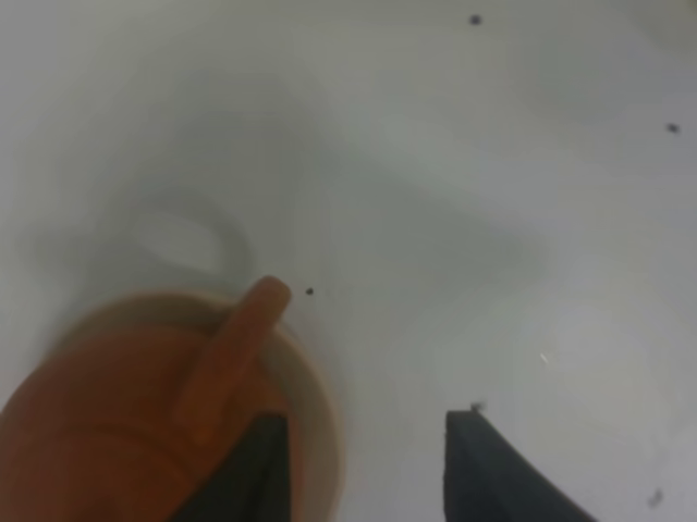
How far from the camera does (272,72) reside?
0.210 metres

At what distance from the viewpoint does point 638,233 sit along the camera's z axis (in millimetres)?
202

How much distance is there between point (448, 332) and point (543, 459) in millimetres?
54

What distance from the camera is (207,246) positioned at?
22.5 centimetres

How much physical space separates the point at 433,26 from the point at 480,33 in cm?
1.4

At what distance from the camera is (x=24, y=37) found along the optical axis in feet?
0.713

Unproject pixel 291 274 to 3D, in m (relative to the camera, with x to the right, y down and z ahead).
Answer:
(-0.019, 0.005, 0.224)

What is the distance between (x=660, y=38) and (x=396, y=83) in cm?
7.6

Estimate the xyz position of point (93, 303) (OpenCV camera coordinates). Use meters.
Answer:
(-0.090, 0.016, 0.237)

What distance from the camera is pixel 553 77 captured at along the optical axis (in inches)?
7.75

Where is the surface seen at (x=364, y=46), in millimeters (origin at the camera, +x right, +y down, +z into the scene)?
(5, -66, 204)

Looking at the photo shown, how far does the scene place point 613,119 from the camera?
0.196 m

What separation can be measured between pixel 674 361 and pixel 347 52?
0.140 m

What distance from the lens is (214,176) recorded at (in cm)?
21.9

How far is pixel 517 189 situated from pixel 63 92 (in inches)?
5.88

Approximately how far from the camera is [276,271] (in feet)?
0.735

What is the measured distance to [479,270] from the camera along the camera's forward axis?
0.214 m
